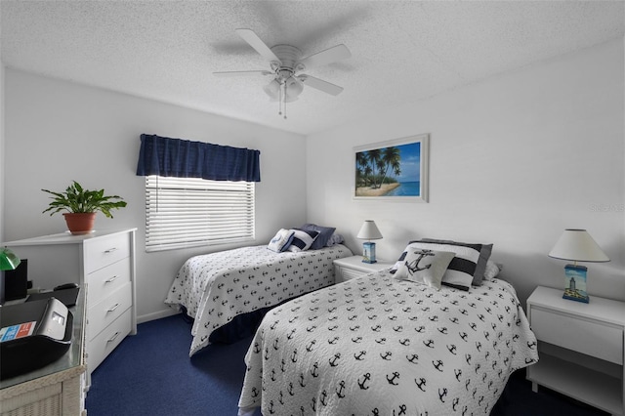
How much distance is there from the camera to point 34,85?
2.31 metres

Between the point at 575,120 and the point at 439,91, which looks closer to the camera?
the point at 575,120

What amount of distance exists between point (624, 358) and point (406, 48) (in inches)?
94.1

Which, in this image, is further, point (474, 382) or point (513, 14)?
point (513, 14)

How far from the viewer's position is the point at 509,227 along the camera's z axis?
2.29 meters

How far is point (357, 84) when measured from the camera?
2.51 metres

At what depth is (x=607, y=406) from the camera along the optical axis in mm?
1560

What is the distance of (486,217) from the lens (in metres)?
2.42

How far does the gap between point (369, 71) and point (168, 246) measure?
2851 millimetres

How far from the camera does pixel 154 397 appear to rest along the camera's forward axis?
5.86 feet

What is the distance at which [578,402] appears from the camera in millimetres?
1696

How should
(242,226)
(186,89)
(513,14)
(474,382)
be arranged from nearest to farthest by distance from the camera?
1. (474,382)
2. (513,14)
3. (186,89)
4. (242,226)

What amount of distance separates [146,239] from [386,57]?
3017 mm

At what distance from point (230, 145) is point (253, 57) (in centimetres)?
164

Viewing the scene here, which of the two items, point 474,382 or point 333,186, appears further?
point 333,186

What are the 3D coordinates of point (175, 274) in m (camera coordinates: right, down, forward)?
(-1.63, 0.80, 3.07)

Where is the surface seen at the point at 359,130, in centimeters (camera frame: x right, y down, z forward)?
(64, -105, 349)

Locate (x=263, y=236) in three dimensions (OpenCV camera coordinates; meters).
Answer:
(-0.74, 0.43, 3.86)

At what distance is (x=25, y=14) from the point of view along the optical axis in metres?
1.58

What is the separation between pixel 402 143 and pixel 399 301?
194 centimetres

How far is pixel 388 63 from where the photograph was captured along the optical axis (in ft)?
7.00

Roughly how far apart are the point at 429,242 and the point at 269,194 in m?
2.34

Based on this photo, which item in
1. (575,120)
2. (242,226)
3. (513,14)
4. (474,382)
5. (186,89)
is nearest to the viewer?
(474,382)
